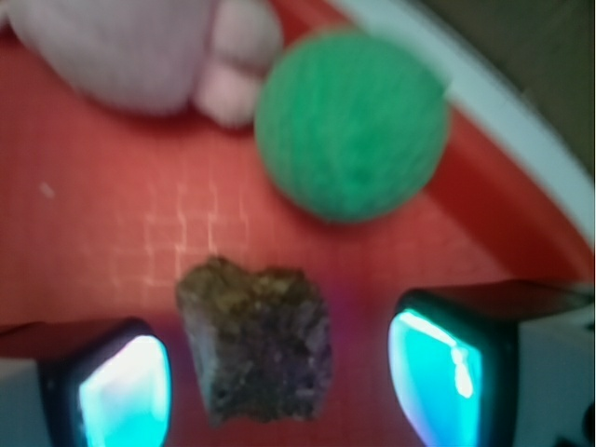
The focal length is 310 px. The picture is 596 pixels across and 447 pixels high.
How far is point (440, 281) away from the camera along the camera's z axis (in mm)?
86

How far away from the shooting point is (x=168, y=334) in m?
0.077

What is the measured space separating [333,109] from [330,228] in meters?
0.039

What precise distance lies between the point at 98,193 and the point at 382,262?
7.9 cm

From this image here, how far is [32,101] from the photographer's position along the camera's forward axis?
0.266ft

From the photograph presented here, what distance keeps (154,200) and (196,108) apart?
29mm

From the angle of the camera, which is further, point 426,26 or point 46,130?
point 426,26

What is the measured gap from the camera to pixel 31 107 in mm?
81

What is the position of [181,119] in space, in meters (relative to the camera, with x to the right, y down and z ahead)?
(-0.029, -0.030, 0.085)

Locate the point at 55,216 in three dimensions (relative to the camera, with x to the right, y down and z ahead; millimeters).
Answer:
(-60, -3, 77)

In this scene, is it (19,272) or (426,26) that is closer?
(19,272)

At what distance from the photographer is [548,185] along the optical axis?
9.9 cm

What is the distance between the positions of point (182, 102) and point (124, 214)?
3.3 cm

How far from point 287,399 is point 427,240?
0.058 metres

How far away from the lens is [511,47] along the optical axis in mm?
89

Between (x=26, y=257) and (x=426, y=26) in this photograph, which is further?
(x=426, y=26)

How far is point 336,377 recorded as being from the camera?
0.081m

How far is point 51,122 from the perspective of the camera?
81 mm

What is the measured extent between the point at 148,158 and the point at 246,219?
0.103ft

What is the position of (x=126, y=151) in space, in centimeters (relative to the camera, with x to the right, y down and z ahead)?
(-4.3, -2.1, 8.2)

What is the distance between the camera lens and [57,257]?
7.6 cm
